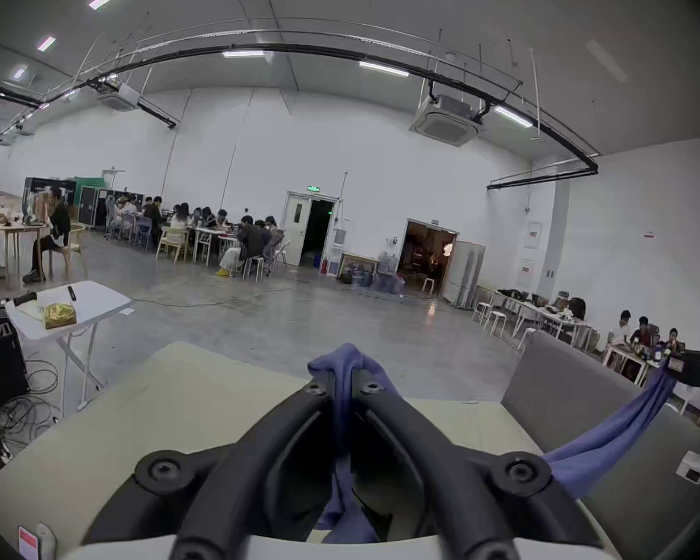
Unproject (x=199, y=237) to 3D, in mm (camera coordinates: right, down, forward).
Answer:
(-3179, -860, 4518)

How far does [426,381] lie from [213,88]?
947.6cm

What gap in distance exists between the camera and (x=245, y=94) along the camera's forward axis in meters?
5.678

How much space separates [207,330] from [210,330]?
0.093ft

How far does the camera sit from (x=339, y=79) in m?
5.007

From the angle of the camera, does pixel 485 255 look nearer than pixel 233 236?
No

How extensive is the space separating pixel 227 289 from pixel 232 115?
5813mm

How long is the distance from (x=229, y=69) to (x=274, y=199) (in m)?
4.237

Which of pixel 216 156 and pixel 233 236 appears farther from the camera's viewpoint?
pixel 216 156

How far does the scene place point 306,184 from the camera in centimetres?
641.0

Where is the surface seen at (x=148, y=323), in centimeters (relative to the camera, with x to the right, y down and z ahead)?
(-199.6, 47.4, 188.8)

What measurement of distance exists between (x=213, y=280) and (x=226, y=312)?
136.7cm

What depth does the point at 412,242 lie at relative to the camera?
738.4cm

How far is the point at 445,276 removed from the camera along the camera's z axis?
7079mm

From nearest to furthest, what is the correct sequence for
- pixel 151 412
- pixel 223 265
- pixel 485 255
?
pixel 151 412 < pixel 223 265 < pixel 485 255

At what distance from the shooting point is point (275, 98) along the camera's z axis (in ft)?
19.008

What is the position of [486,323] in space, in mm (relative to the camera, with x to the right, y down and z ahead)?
(3063, 1017, 4985)

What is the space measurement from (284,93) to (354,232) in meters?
4.281

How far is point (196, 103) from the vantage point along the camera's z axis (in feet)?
18.267

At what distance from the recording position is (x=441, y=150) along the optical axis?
6.355 meters

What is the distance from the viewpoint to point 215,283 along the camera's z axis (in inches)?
147.27

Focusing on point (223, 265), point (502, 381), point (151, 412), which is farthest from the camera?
point (223, 265)

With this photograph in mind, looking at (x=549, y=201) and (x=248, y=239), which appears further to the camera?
(x=549, y=201)
